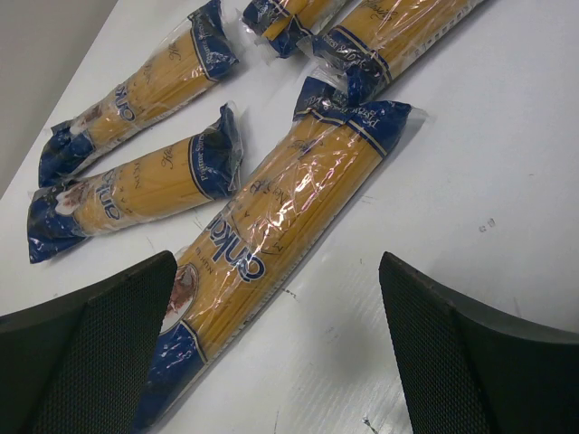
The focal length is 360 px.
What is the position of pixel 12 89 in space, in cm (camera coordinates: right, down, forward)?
(-41.0, -19.4, 52.0)

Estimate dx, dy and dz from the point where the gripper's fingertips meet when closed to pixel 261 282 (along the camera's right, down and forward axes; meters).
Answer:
(-0.011, 0.021, 0.065)

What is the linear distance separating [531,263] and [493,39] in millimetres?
135

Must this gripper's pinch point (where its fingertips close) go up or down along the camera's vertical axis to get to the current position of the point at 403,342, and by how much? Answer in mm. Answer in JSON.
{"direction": "down", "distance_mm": 23}

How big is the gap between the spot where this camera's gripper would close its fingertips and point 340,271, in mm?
74

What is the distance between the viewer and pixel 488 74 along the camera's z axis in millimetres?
203

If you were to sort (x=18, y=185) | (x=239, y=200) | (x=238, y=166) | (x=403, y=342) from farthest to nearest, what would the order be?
1. (x=18, y=185)
2. (x=238, y=166)
3. (x=239, y=200)
4. (x=403, y=342)

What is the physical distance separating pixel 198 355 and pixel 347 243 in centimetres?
11.4

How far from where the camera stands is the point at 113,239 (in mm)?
343

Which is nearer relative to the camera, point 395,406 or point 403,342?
point 403,342

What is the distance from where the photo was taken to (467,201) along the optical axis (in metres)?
0.188

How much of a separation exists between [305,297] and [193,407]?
10.8 cm

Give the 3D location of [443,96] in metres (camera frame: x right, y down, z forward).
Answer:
(0.093, -0.075, 0.213)

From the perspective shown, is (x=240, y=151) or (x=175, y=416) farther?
(x=240, y=151)

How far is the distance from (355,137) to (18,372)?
0.601ft

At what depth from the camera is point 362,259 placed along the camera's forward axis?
20.8cm

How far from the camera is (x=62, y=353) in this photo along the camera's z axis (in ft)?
0.253

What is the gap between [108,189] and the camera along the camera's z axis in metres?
0.309

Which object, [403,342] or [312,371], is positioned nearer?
[403,342]

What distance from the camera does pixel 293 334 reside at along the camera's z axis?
0.215m

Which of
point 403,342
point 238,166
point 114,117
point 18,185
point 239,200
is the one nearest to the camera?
point 403,342

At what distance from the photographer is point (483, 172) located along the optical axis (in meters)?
0.188

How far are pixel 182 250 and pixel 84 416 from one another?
7.50 inches

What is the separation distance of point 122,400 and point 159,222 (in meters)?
0.226

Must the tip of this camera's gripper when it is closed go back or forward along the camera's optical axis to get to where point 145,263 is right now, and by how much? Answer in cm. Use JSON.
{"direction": "back", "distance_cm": 2.0}

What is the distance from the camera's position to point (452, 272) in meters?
0.180

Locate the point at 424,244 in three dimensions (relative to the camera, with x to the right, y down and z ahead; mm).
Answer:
(73, 13, 192)
